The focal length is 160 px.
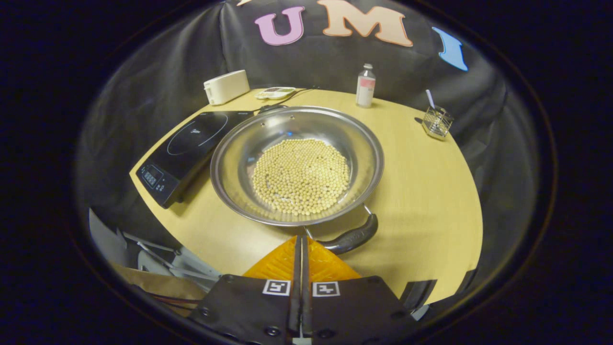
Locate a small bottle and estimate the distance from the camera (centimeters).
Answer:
[365,86], 39.9 centimeters

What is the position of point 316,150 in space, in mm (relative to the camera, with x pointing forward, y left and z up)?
(298, -19, 59)

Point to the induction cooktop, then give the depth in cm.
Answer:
(192,144), 29.7 cm

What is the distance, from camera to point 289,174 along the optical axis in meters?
0.266

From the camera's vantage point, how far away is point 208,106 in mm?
615

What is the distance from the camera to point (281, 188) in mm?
247

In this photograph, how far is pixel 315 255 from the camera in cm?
10.6

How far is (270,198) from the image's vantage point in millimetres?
233

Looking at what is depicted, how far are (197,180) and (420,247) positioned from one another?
438mm

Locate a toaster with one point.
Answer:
(225,86)

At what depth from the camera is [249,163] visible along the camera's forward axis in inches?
10.76

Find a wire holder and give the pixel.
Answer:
(437, 121)

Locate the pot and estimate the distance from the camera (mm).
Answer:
(297, 165), 278 mm

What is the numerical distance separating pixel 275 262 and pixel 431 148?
46.1 cm

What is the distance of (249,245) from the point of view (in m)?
0.191

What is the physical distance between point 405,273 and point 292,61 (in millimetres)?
864

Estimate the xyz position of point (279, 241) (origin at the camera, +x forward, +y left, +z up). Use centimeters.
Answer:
(19.6, 3.9, -10.3)

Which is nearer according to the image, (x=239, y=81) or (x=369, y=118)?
(x=369, y=118)

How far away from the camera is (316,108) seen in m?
0.290

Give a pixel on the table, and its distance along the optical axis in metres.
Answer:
[422,191], 0.231 metres

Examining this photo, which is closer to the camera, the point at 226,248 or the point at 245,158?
the point at 226,248

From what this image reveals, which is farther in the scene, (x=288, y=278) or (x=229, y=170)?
(x=229, y=170)

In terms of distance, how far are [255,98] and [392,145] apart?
22.30 inches
